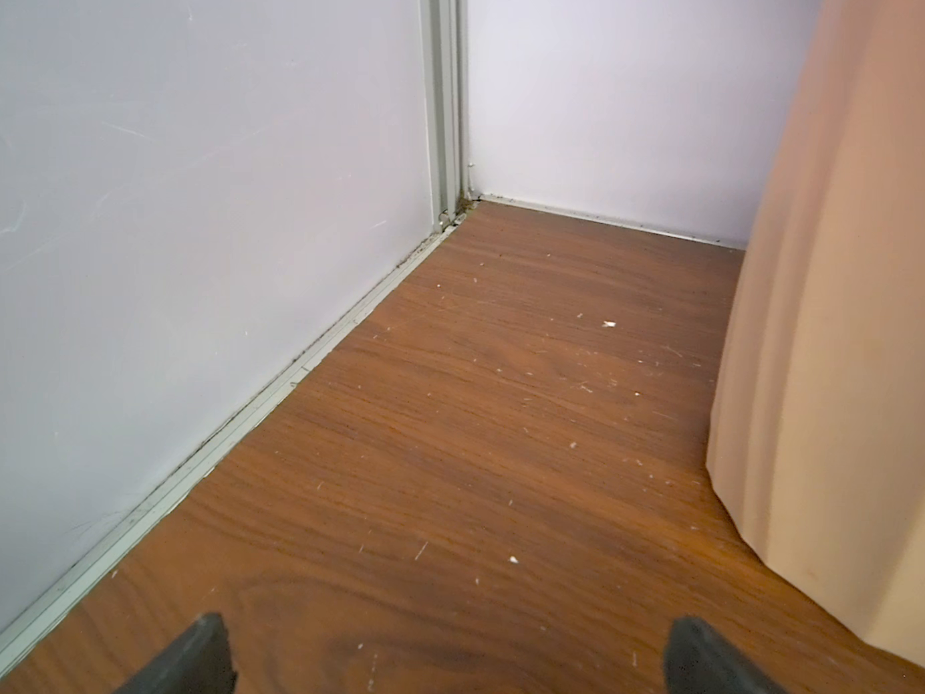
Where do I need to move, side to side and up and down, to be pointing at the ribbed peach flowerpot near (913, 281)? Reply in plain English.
Slide 0.121m to the right and 0.055m up.
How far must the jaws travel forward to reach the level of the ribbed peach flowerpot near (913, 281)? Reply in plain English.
Estimated 0.051m.
